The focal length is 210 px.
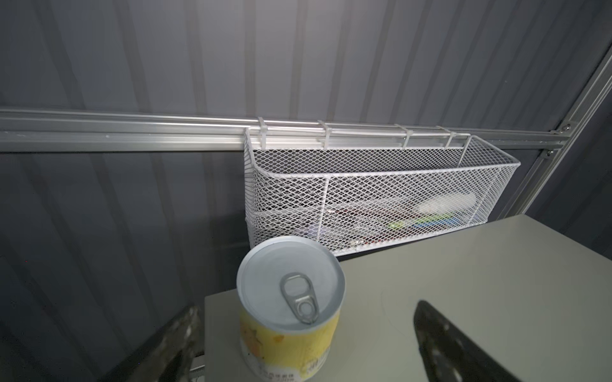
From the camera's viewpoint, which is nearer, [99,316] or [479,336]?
[479,336]

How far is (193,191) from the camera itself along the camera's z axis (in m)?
0.29

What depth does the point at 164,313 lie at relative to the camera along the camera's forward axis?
0.38 metres

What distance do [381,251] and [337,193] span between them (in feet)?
0.37

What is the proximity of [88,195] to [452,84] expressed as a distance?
53.6cm

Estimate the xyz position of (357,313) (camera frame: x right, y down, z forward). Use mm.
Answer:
(47, 105, 198)

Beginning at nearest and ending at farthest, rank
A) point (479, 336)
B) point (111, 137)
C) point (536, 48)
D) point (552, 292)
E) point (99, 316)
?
point (479, 336) → point (111, 137) → point (552, 292) → point (99, 316) → point (536, 48)

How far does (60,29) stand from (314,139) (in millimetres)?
253

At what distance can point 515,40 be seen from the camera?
35.6 centimetres

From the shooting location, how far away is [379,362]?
0.548 ft

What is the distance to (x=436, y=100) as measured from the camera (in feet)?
1.19

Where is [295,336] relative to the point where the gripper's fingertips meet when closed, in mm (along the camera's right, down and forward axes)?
(-5, 25, 27)

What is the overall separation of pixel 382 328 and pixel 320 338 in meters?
0.09

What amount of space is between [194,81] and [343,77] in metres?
0.18

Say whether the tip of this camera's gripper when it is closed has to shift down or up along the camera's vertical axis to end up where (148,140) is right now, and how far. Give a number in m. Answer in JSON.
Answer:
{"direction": "up", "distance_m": 0.100}

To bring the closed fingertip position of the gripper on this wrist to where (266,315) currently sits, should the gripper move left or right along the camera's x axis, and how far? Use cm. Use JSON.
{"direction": "left", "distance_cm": 2.2}

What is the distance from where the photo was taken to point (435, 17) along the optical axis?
0.29 metres

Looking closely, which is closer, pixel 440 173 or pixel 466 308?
pixel 466 308

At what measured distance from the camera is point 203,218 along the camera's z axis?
318mm

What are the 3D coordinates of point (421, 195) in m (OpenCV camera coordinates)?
(0.139, 0.005, 0.261)

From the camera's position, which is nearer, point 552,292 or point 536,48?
point 552,292

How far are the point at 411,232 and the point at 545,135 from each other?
0.48m

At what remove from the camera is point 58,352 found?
0.35 meters

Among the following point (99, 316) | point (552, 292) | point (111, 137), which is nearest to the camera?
point (111, 137)

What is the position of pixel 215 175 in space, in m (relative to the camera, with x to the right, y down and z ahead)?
(-0.124, -0.020, 0.294)

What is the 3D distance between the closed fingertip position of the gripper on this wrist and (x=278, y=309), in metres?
0.04

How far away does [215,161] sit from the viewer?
28.5 cm
